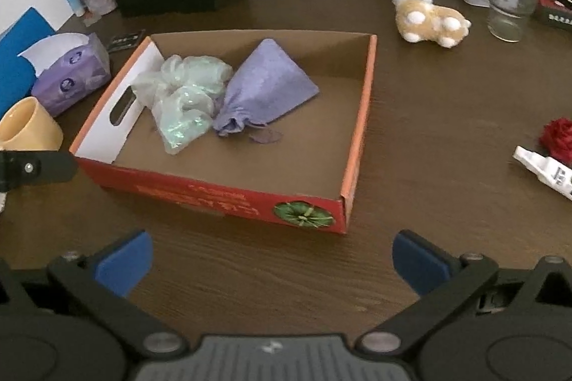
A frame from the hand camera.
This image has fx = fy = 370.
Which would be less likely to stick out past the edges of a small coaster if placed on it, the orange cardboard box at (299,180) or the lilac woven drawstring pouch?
The lilac woven drawstring pouch.

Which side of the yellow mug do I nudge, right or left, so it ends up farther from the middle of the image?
Right.

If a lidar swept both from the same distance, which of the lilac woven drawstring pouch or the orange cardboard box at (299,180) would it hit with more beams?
The orange cardboard box.

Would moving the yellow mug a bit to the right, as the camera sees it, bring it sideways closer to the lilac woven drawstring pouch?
Yes.

